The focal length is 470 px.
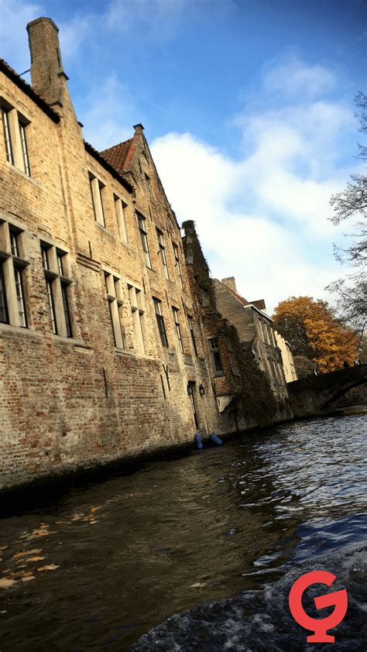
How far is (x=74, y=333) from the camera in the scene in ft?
35.7

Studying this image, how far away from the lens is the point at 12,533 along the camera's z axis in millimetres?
5191

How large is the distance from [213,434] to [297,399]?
22.5 metres

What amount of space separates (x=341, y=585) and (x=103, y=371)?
9.51m

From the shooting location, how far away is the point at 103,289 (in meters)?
12.7

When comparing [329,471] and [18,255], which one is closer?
[329,471]

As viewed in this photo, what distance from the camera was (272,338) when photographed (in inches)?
1667

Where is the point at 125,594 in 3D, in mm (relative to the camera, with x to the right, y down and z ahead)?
(-365, 1676, 2945)

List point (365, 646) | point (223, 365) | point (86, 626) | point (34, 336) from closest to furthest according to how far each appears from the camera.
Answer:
1. point (365, 646)
2. point (86, 626)
3. point (34, 336)
4. point (223, 365)

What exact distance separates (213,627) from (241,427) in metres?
22.4

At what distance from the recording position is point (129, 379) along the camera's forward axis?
42.9 ft

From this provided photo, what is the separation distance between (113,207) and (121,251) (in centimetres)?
150

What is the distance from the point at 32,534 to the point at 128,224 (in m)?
12.7

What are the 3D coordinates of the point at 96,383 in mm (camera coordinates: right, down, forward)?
(-2067, 1369, 11188)

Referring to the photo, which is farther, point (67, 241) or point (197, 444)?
point (197, 444)

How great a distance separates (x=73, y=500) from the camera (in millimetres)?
7184

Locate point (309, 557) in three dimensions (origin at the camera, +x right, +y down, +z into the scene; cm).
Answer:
(85, 156, 317)

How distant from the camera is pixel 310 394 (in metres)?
39.0

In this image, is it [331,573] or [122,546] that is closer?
[331,573]

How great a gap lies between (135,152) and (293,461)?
13891mm

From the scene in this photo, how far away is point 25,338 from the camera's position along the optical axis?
893 centimetres

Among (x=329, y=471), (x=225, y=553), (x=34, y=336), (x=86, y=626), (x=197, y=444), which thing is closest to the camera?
(x=86, y=626)

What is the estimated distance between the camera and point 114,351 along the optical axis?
1252 cm
